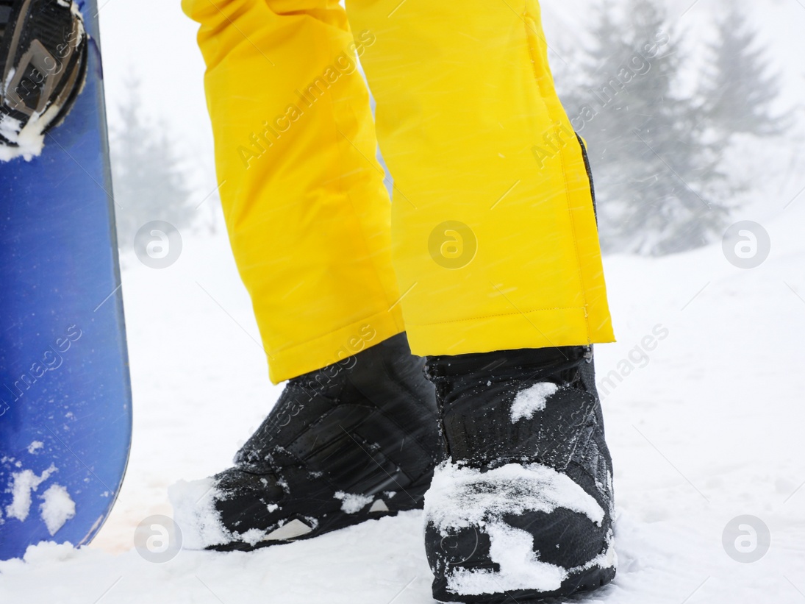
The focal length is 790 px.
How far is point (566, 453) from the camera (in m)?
0.442
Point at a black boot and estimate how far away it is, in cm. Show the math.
Pixel: (323, 457)
Edges: (184, 541), (431, 388)
Size in the image = √((431 - 184)² + (541 - 388)²) = 291 px
Actual size ≈ 21.8 cm
Distance = focal length · actual size / size in the image = 790 · 21.8 / 291 = 59.2 cm
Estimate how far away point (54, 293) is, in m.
0.699
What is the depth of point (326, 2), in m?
0.617
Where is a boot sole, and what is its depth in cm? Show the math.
Pixel: (334, 520)
Edges: (205, 549), (423, 494)
Size in the image = √((423 - 205)² + (549 - 494)²) = 225 px
Actual size ≈ 17.1 cm
Distance = focal length · actual size / size in the image = 790 · 17.1 / 225 = 60.0 cm
